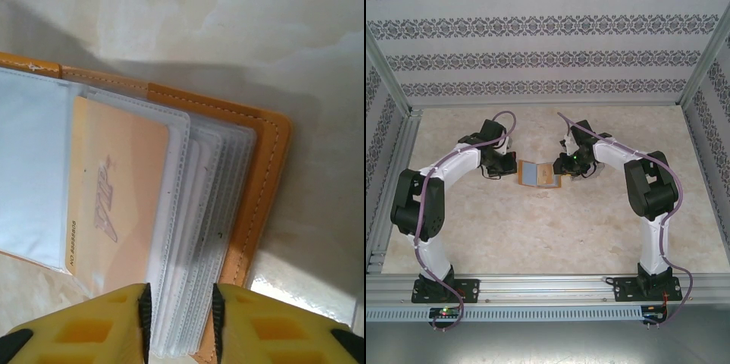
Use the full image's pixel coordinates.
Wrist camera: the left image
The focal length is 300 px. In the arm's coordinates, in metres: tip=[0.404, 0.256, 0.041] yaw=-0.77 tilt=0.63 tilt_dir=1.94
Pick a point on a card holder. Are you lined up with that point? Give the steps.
Card holder: pixel (264, 190)
Going straight down, the gripper lands at: (200, 282)
Offset right in the picture ≈ 0.017 m
Offset up in the picture ≈ 0.033 m
Picture right, in the arm's axes = (cos(yaw), sin(yaw)) = (cos(-0.77), sin(-0.77)) = (0.718, -0.696)
Picture up, in the arm's axes = (-sin(yaw), cos(yaw)) = (0.696, 0.718)
Move = offset right * picture right + offset up * picture up = 0.017 * (0.718, -0.696) + 0.033 * (0.696, 0.718) = (0.035, 0.012) m
Target = tip + move = (0.404, 0.256) + (0.035, 0.012) = (0.439, 0.268) m
Length of the move = sqrt(0.035^2 + 0.012^2) = 0.037 m
Lined up (within 0.02 m)? 0.037 >= 0.02, so no
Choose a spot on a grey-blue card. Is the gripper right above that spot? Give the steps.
Grey-blue card: pixel (13, 159)
Going straight down, the gripper lands at: (200, 282)
Offset right in the picture ≈ -0.098 m
Offset up in the picture ≈ 0.038 m
Picture right, in the arm's axes = (cos(yaw), sin(yaw)) = (cos(-0.77), sin(-0.77)) = (0.718, -0.696)
Picture up, in the arm's axes = (-sin(yaw), cos(yaw)) = (0.696, 0.718)
Move = offset right * picture right + offset up * picture up = -0.098 * (0.718, -0.696) + 0.038 * (0.696, 0.718) = (-0.044, 0.095) m
Target = tip + move = (0.404, 0.256) + (-0.044, 0.095) = (0.360, 0.351) m
Length of the move = sqrt((-0.044)^2 + 0.095^2) = 0.105 m
Lined up (within 0.02 m)? 0.105 >= 0.02, so no
